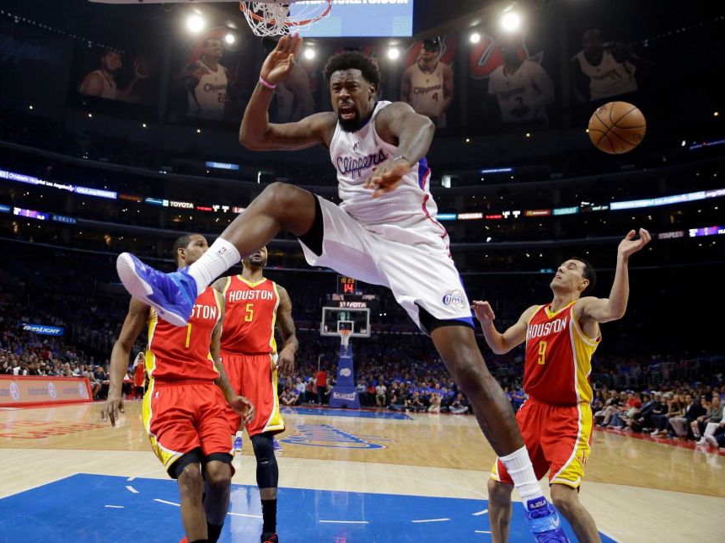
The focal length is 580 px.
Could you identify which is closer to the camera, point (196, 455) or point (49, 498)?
point (196, 455)

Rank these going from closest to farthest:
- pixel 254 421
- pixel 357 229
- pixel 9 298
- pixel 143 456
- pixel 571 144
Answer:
1. pixel 357 229
2. pixel 254 421
3. pixel 143 456
4. pixel 9 298
5. pixel 571 144

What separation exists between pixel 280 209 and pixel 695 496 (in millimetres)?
7081

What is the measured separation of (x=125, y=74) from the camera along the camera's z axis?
115 feet

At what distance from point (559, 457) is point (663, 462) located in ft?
26.1

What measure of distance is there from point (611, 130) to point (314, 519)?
4.48 m

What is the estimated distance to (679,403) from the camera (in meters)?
16.4

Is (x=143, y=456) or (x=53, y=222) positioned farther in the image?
(x=53, y=222)

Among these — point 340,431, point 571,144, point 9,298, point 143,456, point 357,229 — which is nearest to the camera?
point 357,229

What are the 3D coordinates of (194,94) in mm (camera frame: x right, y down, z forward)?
(-10071, -10596, 34648)

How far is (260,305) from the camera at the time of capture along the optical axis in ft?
18.7

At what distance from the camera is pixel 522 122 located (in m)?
35.8

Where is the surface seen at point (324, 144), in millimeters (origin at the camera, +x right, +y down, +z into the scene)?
(-220, -744, 3391)

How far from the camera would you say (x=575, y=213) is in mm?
36389

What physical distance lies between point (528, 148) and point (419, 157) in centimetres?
3853

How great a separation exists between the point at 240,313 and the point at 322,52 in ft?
99.6

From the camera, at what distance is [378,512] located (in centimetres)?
551

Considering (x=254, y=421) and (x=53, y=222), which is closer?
(x=254, y=421)

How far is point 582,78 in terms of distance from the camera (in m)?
32.1

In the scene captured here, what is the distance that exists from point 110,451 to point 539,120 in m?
32.7

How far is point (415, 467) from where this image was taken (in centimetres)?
845

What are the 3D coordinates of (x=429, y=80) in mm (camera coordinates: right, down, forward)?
(3690, -10547, 32040)

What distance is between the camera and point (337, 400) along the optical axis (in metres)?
22.6
